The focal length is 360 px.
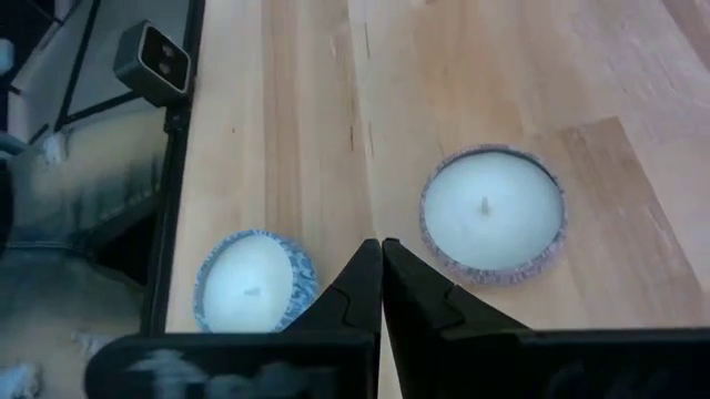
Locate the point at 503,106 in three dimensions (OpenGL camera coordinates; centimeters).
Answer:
(8.5, 5.2, -20.6)

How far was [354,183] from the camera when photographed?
21.9 cm

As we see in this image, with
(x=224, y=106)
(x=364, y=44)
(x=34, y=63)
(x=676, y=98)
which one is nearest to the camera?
(x=676, y=98)

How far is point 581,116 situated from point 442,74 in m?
0.08

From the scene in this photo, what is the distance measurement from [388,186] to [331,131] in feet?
0.19

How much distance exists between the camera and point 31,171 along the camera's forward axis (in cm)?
59.2

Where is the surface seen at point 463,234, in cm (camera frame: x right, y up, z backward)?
(4.7, -1.6, -15.7)

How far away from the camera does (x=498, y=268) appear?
147mm

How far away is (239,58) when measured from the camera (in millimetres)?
298

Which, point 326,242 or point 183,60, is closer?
point 326,242

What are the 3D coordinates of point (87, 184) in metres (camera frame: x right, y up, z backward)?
(-0.440, 0.023, -0.592)

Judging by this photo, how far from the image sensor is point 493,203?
159 mm

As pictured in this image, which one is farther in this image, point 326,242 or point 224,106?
point 224,106

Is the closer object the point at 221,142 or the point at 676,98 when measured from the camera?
the point at 676,98

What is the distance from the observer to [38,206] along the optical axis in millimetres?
571

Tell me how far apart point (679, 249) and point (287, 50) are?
0.882 ft

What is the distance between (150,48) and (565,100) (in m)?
0.28

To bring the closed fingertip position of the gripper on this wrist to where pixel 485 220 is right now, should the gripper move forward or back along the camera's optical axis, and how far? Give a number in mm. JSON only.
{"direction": "forward", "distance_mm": 48}

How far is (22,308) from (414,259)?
0.65 meters

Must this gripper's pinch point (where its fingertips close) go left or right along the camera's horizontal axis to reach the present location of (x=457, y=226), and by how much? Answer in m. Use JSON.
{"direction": "right", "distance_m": 0.035}

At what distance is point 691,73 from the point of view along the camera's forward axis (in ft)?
0.59

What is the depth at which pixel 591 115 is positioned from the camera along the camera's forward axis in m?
0.19

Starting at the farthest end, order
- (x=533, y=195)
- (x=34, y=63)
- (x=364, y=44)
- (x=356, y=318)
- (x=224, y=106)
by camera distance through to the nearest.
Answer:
(x=34, y=63) → (x=224, y=106) → (x=364, y=44) → (x=533, y=195) → (x=356, y=318)

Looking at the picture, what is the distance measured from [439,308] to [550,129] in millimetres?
164

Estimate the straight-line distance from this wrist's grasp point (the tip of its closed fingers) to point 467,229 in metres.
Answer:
0.06

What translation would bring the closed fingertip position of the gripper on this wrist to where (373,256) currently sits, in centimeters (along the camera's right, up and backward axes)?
(-0.6, 0.4, 1.6)

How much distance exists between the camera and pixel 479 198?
0.16 metres
